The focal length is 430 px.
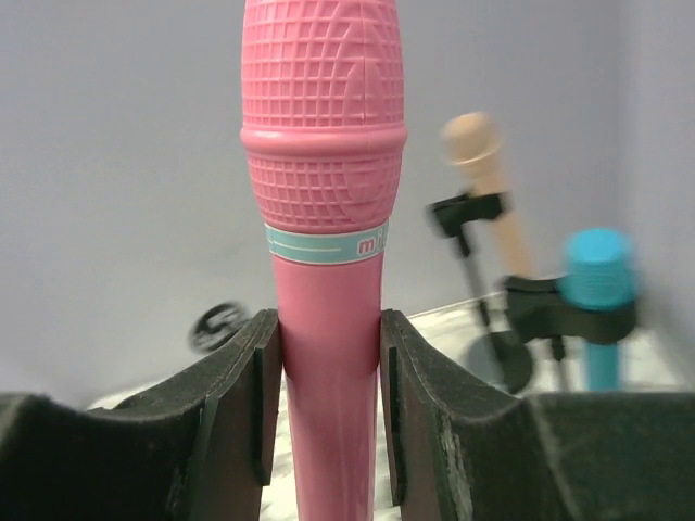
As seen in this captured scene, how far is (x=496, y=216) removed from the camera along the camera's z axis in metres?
0.458

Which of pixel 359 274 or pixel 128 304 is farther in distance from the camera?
pixel 128 304

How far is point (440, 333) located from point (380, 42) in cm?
67.3

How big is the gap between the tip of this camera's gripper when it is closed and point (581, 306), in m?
0.227

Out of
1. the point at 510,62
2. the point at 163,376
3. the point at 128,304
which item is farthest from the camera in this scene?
the point at 163,376

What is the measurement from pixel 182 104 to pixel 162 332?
48.0cm

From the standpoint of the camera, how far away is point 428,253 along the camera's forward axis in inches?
27.55

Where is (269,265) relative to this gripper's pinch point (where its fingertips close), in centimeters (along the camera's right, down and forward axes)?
(-12.9, -1.5, 56.8)

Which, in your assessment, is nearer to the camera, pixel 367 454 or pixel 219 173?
pixel 367 454

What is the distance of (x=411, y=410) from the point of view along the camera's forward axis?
0.242ft

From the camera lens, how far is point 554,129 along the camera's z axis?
557 mm

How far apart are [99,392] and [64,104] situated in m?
0.705

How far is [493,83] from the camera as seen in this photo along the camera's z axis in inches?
20.38

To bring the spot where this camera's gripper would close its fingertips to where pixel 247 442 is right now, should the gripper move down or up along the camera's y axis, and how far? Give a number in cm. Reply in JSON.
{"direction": "down", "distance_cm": 1.7}

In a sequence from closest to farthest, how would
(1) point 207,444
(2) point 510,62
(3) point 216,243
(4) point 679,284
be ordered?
(1) point 207,444 → (2) point 510,62 → (4) point 679,284 → (3) point 216,243

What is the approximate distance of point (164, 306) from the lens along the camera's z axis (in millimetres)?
787

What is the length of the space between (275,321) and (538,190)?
589 mm

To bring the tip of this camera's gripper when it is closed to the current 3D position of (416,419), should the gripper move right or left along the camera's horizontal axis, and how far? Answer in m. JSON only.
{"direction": "right", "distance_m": 0.016}

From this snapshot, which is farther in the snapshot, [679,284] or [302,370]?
[679,284]

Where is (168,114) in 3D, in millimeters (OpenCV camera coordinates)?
(-233, -191, 544)

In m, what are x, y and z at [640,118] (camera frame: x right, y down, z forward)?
(0.361, -0.179, 0.524)

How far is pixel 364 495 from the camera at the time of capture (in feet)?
0.518

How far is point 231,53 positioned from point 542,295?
0.432 metres

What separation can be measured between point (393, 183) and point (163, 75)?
508mm

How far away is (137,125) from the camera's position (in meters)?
0.554

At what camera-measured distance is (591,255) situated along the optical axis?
10.76 inches

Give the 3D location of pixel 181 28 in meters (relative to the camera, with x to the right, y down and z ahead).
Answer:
(-0.192, -0.267, 0.482)
